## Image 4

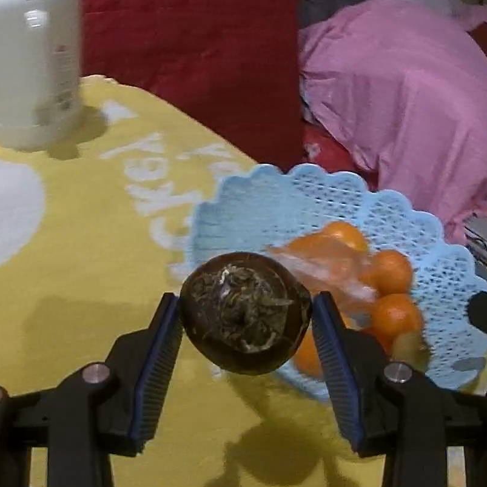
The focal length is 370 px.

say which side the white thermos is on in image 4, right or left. left
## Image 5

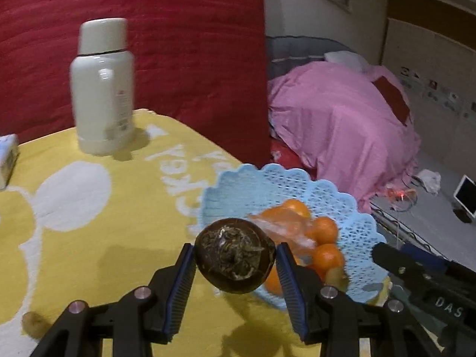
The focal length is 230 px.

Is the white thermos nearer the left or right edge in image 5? left
